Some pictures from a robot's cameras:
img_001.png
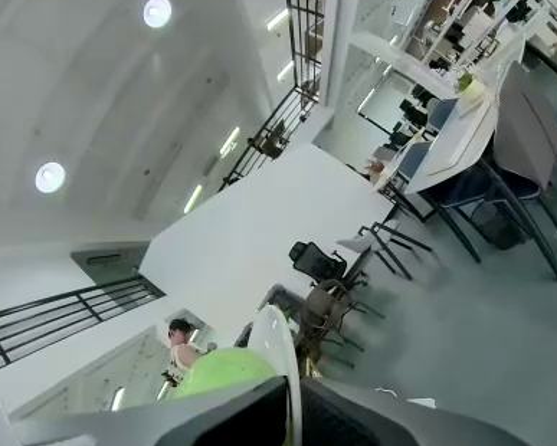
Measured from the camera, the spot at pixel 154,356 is 3.75 meters away.
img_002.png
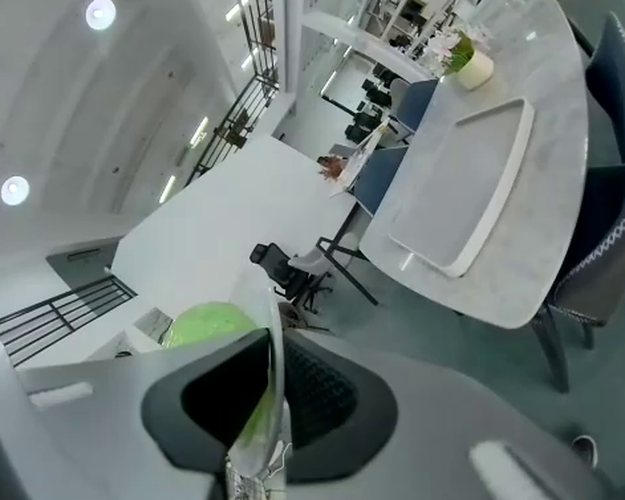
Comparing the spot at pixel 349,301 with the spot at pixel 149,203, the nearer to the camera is the spot at pixel 349,301.
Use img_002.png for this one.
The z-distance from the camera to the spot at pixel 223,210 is 3.15 meters.
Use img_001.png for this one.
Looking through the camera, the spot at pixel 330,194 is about 3.89 meters away.
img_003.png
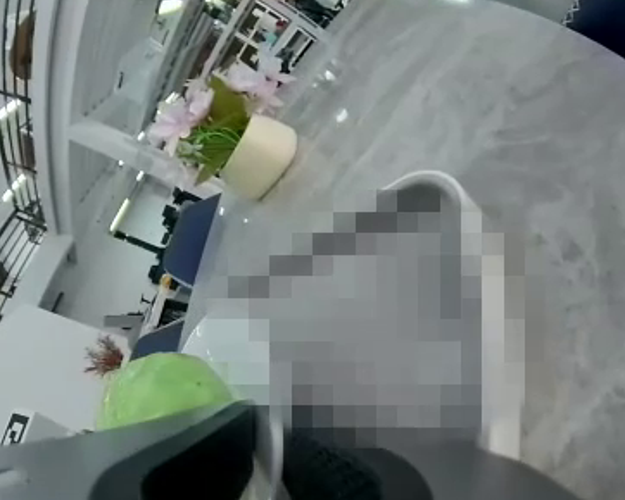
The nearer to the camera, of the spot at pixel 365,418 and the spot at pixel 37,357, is the spot at pixel 365,418.
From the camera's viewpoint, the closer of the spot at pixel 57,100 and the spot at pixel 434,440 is the spot at pixel 434,440.
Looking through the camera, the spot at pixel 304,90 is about 0.50 meters away.
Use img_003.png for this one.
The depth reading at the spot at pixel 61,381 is 1.69 meters.
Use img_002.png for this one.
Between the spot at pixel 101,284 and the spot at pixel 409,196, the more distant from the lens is the spot at pixel 101,284.
